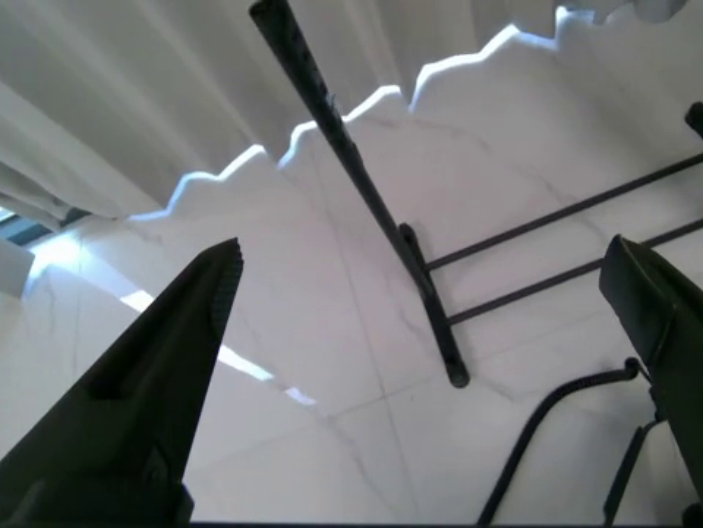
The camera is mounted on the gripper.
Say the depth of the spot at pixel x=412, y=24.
Approximately 4.0 feet.

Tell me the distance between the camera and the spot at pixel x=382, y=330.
Approximately 3.5 feet.

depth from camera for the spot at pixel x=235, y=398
Approximately 3.6 feet.

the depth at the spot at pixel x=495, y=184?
Approximately 3.7 feet.

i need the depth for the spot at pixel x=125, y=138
Approximately 4.2 feet.

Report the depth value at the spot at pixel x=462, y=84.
Approximately 4.3 feet.

